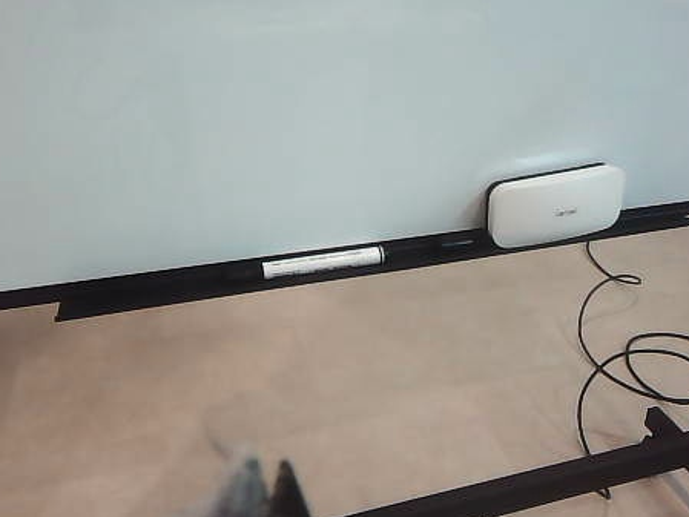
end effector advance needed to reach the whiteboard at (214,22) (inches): 17.1
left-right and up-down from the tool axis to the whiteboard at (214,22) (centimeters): left: 8.0 and down: 4.6
